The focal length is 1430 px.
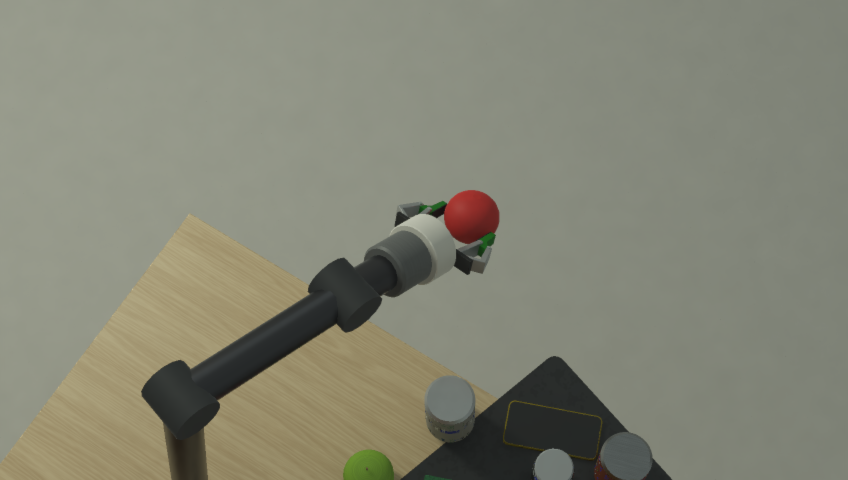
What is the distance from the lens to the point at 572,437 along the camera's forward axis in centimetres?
214.3

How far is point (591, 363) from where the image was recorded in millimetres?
2968

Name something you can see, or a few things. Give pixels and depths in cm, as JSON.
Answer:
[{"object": "can", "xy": [450, 408], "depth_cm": 206.0}]

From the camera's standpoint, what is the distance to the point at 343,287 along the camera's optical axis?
1702 millimetres

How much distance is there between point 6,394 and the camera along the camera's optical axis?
9.754 ft

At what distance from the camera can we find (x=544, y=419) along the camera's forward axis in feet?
7.069

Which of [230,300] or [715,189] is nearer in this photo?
[230,300]

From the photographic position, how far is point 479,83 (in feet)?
10.579

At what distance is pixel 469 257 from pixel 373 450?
42.4cm

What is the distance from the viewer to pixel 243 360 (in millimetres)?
1647

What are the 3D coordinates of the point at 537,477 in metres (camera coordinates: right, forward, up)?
(0.161, 2.031, -0.337)

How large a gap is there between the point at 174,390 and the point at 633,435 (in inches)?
28.70

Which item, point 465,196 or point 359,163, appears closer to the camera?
point 465,196

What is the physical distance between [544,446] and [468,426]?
0.123 metres

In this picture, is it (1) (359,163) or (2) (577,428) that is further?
(1) (359,163)

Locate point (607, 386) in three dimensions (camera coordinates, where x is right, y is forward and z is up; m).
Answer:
(0.378, 2.948, -0.302)

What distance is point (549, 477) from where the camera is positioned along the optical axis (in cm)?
202.6

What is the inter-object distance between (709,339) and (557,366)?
2.884 feet
